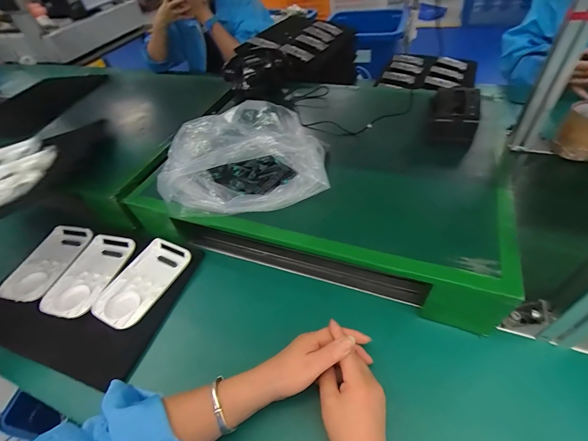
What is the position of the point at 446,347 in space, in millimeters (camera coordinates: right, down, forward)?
(213, 178, 422)

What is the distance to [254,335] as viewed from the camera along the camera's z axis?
46.9 cm

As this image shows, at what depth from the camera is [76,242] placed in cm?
61.5

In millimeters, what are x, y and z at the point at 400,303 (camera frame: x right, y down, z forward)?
(161, 125, 455)

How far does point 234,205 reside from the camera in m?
0.466

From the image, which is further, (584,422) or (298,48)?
(298,48)

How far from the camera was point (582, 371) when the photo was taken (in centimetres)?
37.7

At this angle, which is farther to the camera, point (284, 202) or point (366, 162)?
point (366, 162)

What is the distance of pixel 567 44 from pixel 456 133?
241mm

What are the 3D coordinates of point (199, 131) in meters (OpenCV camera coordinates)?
(-0.132, -0.125, 0.425)

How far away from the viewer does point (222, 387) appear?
35.8 centimetres

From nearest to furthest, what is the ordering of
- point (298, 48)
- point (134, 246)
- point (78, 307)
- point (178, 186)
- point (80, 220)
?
point (178, 186)
point (78, 307)
point (134, 246)
point (80, 220)
point (298, 48)

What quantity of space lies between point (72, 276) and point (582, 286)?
0.743 meters

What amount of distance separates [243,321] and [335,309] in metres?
0.146

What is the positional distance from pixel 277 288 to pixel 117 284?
0.897 ft

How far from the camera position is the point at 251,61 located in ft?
2.286

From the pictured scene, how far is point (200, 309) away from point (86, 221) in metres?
0.358

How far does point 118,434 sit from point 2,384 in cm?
75.2

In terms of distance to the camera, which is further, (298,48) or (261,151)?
(298,48)

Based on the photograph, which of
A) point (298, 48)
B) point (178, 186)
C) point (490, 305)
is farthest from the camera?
point (298, 48)

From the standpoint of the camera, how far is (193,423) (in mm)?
344

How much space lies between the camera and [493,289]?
345 mm

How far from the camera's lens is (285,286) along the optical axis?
498 mm
